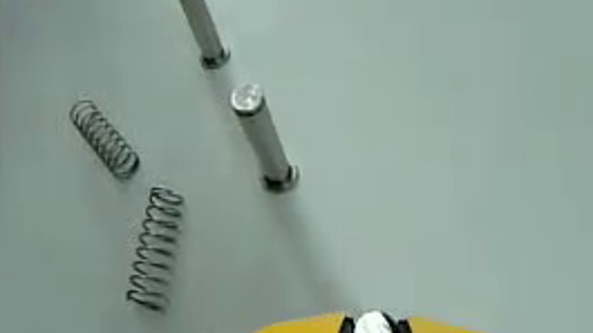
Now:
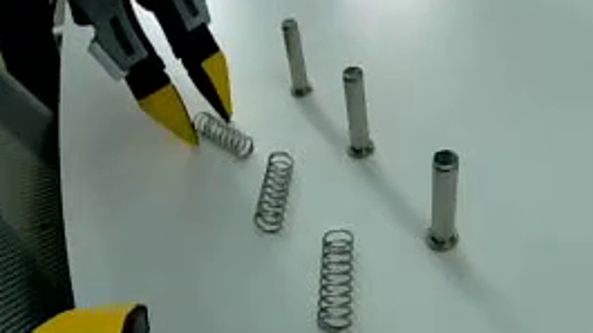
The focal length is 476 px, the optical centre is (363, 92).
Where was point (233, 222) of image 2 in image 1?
[111, 276]
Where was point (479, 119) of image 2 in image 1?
[466, 124]
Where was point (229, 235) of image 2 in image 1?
[105, 297]
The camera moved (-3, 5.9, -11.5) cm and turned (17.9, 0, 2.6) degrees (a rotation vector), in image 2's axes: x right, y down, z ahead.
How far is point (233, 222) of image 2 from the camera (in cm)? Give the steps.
Match in image 1: (111, 276)
Lens distortion: too large to triangulate
Depth: about 25.4 cm
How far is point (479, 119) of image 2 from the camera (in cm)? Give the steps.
Match in image 1: (466, 124)
Lens distortion: small
Corrected for the turn = (466, 124) rotated by (-17.9, 0, -2.6) degrees = (478, 277)
Disparity in y = 277 - 119 = 158 px
Pixels from centre = 277 - 92 = 185 px
Depth = (focal length * move down - pixels from centre * move ahead) / disparity = (476 * 5.9 - 185 * (-11.5)) / 158 = (2808.4 - (-2127.5)) / 158 = 4935.9 / 158 = 31.2 cm
